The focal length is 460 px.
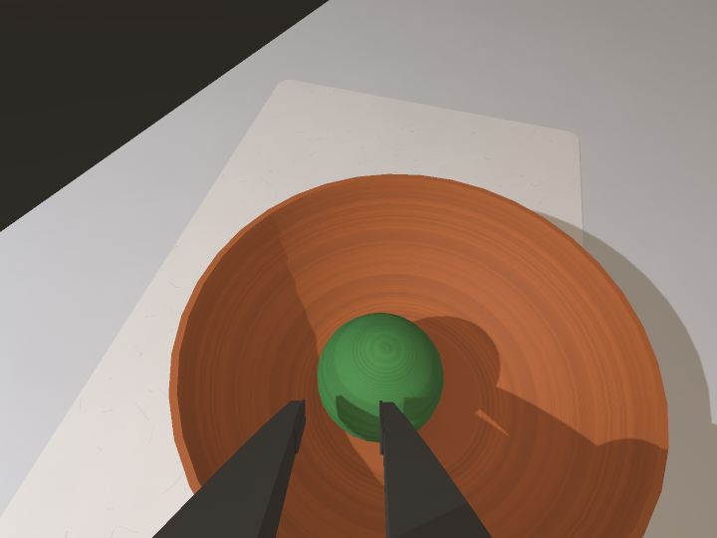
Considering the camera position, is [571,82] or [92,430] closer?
[92,430]

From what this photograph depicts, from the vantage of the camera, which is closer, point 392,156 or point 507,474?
point 507,474

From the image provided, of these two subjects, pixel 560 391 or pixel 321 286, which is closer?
pixel 560 391

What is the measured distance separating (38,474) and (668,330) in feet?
1.10

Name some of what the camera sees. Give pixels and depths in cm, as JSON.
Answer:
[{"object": "bowl", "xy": [501, 332], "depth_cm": 24.5}, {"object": "ball", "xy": [378, 373], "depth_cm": 18.0}]

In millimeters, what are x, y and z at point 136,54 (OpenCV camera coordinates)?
(-889, -861, 1833)

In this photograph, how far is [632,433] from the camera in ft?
0.59

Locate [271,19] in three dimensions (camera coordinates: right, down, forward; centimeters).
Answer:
(-38.8, -111.2, 203.7)

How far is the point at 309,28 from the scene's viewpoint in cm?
45.1

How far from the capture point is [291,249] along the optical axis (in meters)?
0.24

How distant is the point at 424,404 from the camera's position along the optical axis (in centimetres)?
18.6

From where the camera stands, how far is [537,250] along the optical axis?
233mm

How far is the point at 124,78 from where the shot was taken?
1735mm

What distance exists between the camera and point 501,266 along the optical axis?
0.809 feet

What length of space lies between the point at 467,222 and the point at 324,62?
25.1cm

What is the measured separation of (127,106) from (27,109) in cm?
34.0

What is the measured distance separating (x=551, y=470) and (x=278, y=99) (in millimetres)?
329

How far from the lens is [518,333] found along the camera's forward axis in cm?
24.0
